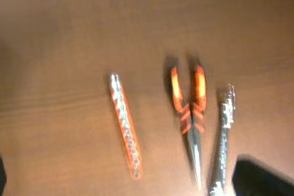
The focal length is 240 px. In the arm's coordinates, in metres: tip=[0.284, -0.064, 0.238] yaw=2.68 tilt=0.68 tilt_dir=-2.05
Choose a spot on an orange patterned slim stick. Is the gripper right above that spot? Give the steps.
Orange patterned slim stick: pixel (126, 126)
Where the gripper would land: (116, 149)
Gap right in the image ≈ 0.013 m
Gap up in the image ≈ 0.032 m
Image right, in the arm's axes = (cos(yaw), sin(yaw)) = (cos(2.68), sin(2.68)) = (-0.895, 0.445)
Image up, in the arm's axes = (-sin(yaw), cos(yaw)) = (-0.445, -0.895)
Move = gap right * image right + gap up * image up = 0.013 * (-0.895, 0.445) + 0.032 * (-0.445, -0.895) = (-0.026, -0.023) m
Goal = tip + move = (0.284, -0.064) + (-0.026, -0.023) = (0.258, -0.087) m
Distance to move = sqrt((-0.026)^2 + (-0.023)^2) = 0.035 m
Lined up (within 0.02 m)? 0.035 >= 0.02, so no
